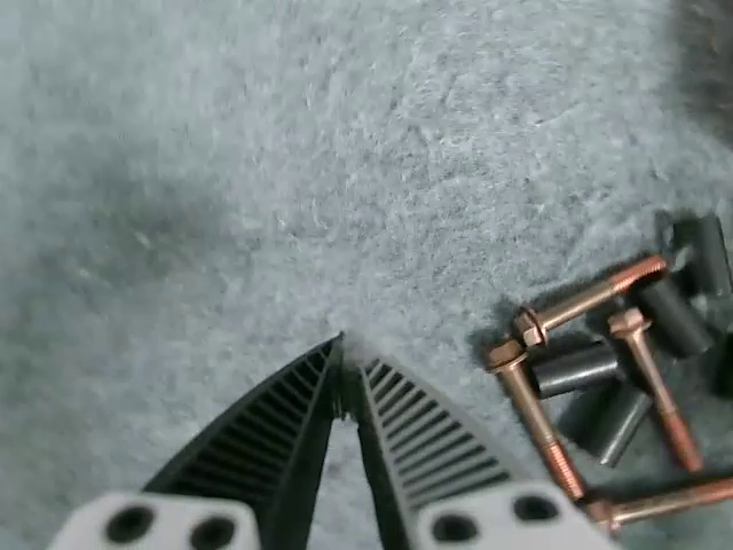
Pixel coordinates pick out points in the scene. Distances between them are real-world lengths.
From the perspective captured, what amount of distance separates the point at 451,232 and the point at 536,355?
0.227 ft

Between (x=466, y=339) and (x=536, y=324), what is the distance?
0.108ft

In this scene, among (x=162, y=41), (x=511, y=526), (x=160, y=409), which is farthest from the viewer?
(x=162, y=41)

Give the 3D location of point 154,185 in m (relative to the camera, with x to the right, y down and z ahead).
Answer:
(-0.110, -0.046, 0.267)

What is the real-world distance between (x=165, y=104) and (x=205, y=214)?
2.60 inches

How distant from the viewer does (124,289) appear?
0.851 ft

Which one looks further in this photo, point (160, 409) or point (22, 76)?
point (22, 76)

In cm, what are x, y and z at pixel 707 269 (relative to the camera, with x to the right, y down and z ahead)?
(14.7, -0.2, 22.3)

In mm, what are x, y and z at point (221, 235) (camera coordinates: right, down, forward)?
(-73, -19, 259)

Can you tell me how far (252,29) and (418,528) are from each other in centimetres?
27.4

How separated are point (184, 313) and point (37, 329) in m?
0.077

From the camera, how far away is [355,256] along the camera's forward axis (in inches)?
9.91

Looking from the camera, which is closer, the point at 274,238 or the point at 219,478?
the point at 219,478

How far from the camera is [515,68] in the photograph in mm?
260

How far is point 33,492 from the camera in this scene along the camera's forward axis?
0.249 m

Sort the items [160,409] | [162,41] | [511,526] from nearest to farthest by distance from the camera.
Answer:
[511,526] < [160,409] < [162,41]

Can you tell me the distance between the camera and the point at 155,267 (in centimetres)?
26.0

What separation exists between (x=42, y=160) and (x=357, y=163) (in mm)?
169

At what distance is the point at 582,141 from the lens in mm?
250

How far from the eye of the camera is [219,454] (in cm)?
9.2

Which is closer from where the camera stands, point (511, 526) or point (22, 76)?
point (511, 526)

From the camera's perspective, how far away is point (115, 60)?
0.283m

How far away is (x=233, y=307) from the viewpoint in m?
0.253
